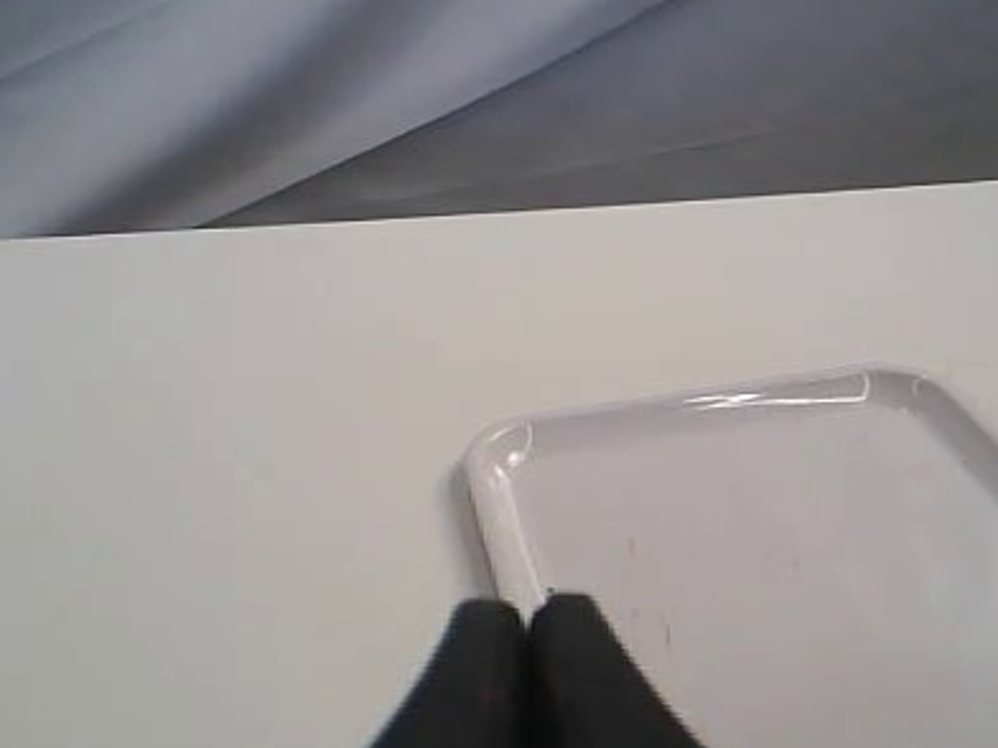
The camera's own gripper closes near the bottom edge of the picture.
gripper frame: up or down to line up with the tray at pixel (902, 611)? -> Down.
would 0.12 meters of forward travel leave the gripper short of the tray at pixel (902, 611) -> Yes.
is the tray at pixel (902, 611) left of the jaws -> No.
